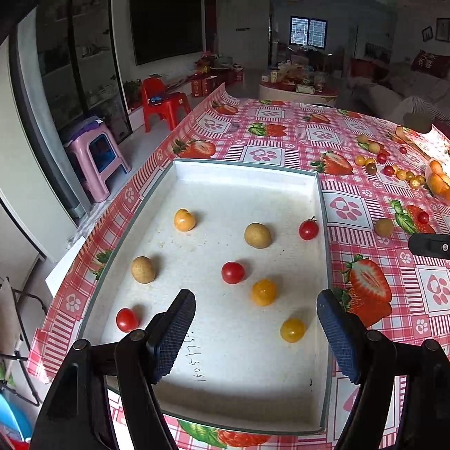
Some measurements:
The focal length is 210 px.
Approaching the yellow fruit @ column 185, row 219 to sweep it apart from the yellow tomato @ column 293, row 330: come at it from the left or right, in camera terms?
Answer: Right
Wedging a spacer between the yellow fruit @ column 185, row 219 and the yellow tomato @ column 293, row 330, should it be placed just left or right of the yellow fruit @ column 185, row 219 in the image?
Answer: Right
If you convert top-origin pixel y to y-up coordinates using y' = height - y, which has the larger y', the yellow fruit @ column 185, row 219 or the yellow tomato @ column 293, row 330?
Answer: The yellow fruit
